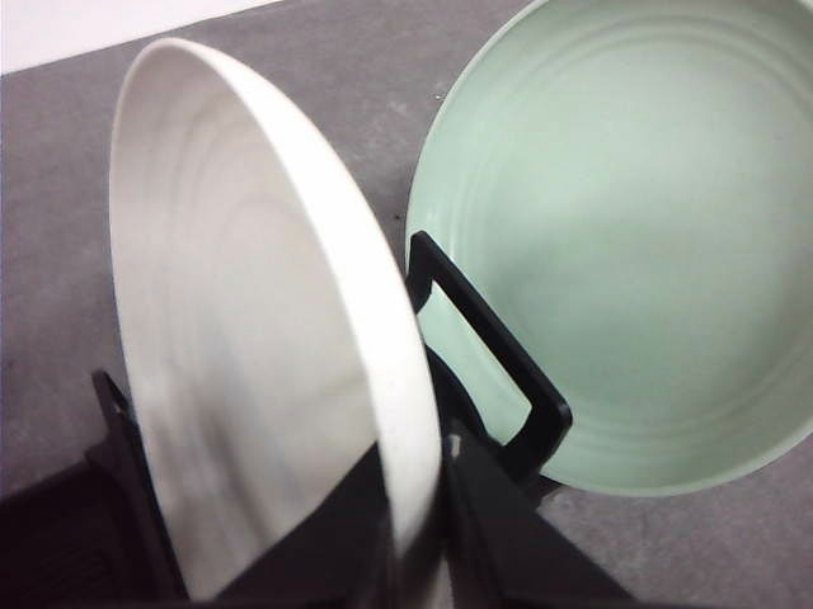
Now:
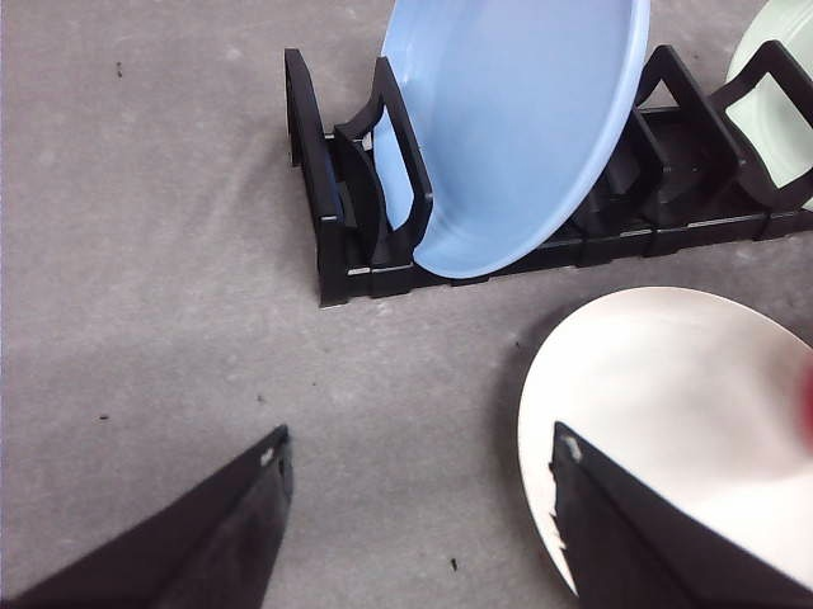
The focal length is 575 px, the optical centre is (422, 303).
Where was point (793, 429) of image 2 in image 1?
out of view
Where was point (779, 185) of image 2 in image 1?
[506, 438]
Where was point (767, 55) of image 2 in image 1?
[421, 258]
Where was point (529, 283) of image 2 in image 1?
out of view
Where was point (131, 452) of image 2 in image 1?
out of view
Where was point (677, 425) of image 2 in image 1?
out of view
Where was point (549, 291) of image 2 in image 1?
out of view
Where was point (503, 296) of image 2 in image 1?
out of view
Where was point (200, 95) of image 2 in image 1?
out of view
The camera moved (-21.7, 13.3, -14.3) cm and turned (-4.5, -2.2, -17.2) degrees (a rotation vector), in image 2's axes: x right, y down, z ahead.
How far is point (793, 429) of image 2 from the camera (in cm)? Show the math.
Match in image 1: out of view, so can't triangulate
Estimated depth: about 33.5 cm
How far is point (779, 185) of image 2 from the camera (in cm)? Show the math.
Match in image 1: (506, 438)
Lens distortion: small
Corrected for the turn = (506, 438) rotated by (4.5, 2.2, 17.2) degrees = (490, 414)
Shift in x = 490 - 779 = -289 px
Pixels from centre = 490 - 422 = 68 px
Depth = (focal length * move right - pixels from centre * move ahead) / shift = (575 * (-21.7) - 68 * (-14.3)) / (-289) = (-12477.5 - (-972.4)) / (-289) = -11505.1 / (-289) = 39.8 cm
